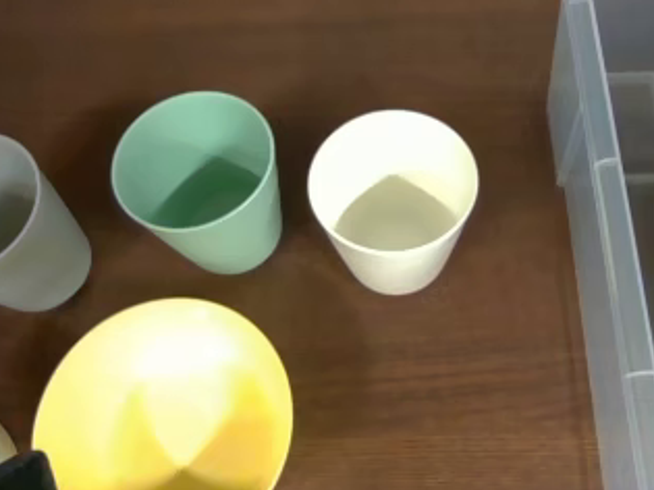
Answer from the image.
Prompt: distance camera pixel (17, 478)
A rough figure will do. Use a full sentence.
Response: Pixel (17, 478) sits 89 millimetres from the camera.

Prompt: depth from camera for pixel (57, 312)
A rough figure will do. Use a full sentence.
Response: In camera coordinates, pixel (57, 312) has a depth of 396 millimetres.

Prompt: I'd like to know how much farther pixel (79, 3) is than pixel (507, 138) from where the camera is. A rough figure will do. Use a full sentence.
Response: The depth offset of pixel (79, 3) relative to pixel (507, 138) is 86 millimetres.

